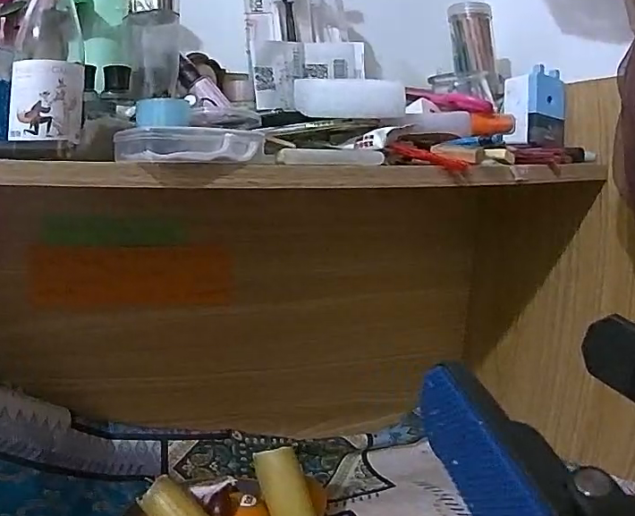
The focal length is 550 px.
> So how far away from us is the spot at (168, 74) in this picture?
41.6 cm
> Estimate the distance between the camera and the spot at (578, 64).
55.2 cm
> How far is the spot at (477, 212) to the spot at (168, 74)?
42.8 cm
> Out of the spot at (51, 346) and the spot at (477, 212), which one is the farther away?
The spot at (477, 212)
